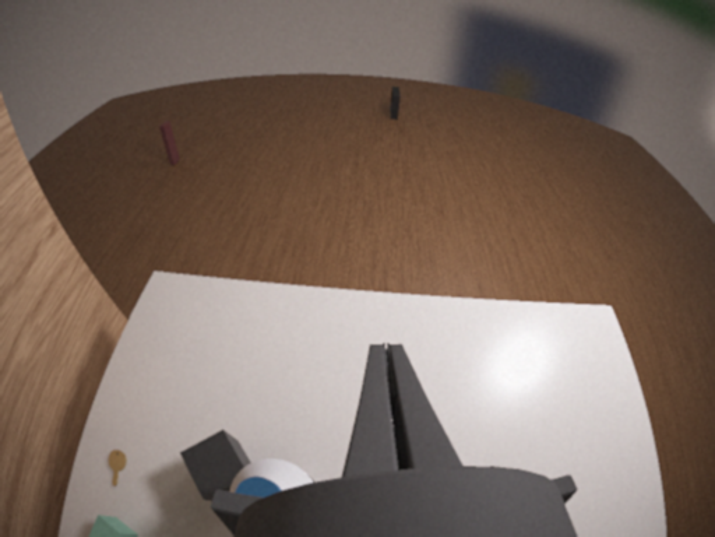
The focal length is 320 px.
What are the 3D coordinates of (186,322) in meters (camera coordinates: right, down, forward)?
(-0.243, 0.076, 0.407)

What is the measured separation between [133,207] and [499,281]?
86.35 inches

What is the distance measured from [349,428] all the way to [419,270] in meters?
1.160

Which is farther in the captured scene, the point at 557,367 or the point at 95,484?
the point at 557,367

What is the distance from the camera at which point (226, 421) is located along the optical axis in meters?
0.321

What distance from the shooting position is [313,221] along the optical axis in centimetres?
163.7

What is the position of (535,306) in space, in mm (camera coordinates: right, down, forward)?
(281, 61, 450)

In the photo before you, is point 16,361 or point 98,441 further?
point 16,361

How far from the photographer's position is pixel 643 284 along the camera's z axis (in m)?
1.439

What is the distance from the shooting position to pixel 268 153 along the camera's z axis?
7.041ft

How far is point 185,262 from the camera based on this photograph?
4.629ft

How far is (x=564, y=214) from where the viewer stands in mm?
1839

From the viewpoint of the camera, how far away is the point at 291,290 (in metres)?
0.456

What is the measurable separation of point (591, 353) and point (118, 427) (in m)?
0.675

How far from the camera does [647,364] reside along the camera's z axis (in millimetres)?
1080

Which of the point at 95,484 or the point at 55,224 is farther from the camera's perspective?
the point at 55,224

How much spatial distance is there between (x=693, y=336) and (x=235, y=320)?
2.395m
